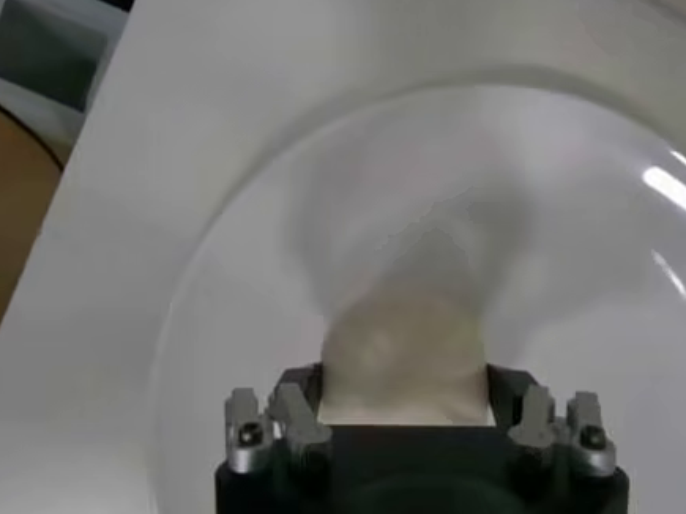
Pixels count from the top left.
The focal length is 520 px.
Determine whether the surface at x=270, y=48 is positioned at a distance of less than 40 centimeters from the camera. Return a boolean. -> True
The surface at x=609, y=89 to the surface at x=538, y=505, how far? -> Approximately 22.1 centimeters
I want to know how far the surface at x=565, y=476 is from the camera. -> Approximately 14.6 centimeters
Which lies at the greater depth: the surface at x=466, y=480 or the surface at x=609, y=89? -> The surface at x=609, y=89
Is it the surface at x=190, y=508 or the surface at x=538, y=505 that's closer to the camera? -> The surface at x=538, y=505
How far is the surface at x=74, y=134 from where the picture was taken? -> Approximately 82.0 centimeters
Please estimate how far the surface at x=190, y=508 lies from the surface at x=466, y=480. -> Approximately 16.8 centimeters
